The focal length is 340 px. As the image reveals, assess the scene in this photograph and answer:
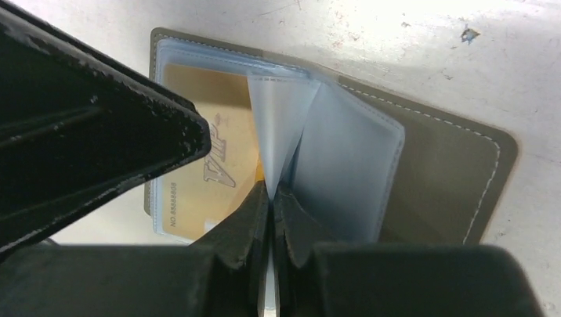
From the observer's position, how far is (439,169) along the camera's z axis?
0.12 meters

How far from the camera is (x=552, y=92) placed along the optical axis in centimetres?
10.5

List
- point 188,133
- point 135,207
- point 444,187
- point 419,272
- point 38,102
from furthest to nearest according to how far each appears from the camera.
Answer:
point 135,207
point 444,187
point 188,133
point 38,102
point 419,272

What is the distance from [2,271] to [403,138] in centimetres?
12.0

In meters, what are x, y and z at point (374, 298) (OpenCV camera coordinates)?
(0.009, 0.013, 0.031)

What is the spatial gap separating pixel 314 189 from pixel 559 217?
0.08 metres

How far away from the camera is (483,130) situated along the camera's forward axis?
0.12 m

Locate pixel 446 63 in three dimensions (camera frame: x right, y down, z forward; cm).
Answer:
(5.7, -3.3, 11.5)

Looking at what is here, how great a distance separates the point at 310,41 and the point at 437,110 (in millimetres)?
54

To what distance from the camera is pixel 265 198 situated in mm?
126

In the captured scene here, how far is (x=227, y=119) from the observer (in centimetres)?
14.8

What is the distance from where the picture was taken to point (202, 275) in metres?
0.04

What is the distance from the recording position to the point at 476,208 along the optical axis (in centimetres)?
12.3

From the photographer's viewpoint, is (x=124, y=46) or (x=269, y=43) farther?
(x=124, y=46)

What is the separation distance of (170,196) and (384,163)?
0.358ft

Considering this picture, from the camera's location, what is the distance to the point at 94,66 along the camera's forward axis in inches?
3.17

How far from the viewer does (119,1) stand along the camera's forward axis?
0.17 meters

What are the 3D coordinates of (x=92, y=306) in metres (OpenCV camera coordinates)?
(-0.017, 0.013, 0.030)

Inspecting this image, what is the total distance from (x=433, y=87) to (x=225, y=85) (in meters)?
0.08

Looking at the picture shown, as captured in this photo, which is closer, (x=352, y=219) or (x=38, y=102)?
(x=38, y=102)

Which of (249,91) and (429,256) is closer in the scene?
(429,256)

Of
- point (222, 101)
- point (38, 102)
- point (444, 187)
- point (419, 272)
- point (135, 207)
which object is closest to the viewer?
point (419, 272)
